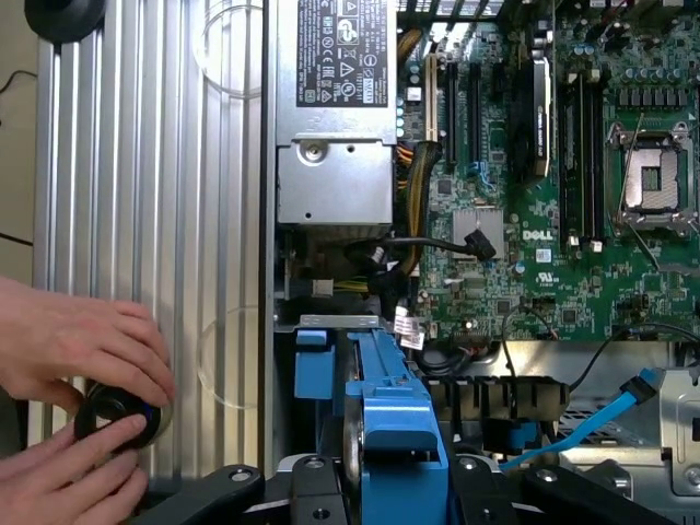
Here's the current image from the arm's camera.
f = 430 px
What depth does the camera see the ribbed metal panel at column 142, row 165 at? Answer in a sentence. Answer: The ribbed metal panel at column 142, row 165 is at a depth of 0.414 m.
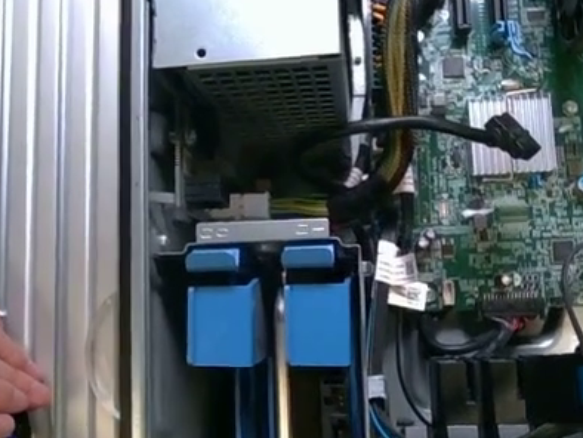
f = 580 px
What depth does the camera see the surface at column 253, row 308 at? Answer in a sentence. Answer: The surface at column 253, row 308 is at a depth of 0.194 m.
